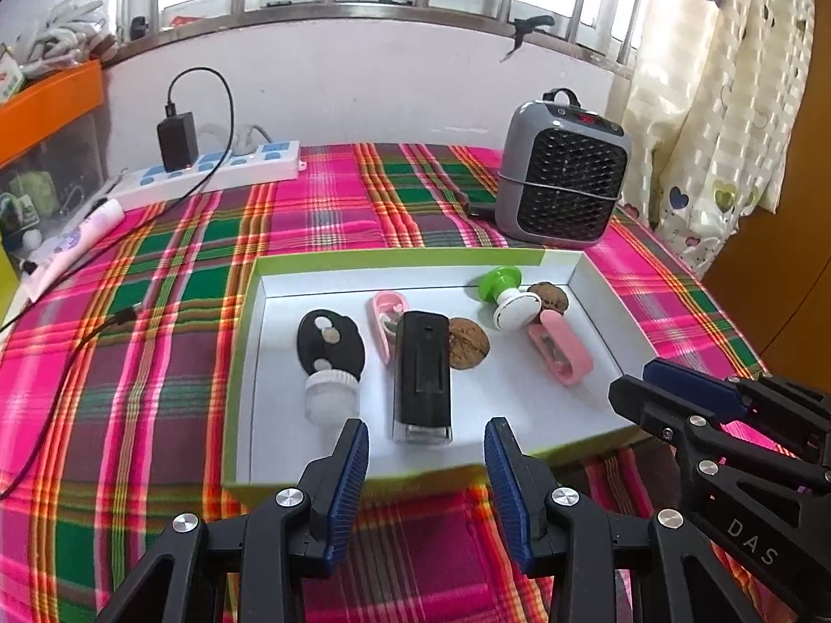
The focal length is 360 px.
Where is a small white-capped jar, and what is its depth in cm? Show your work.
Pixel: (332, 398)
Opposite edges: (304, 401), (359, 401)
Span in the image = 359 - 304 = 55 px
Real span ≈ 2.6 cm
Depth = focal length · real span / span in the image = 360 · 2.6 / 55 = 17.0 cm
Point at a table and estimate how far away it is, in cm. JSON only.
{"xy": [150, 312], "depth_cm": 20.8}
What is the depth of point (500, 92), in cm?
49.8
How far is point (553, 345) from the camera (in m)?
0.21
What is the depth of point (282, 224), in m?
0.29
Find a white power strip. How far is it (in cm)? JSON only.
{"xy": [245, 171], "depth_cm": 33.4}
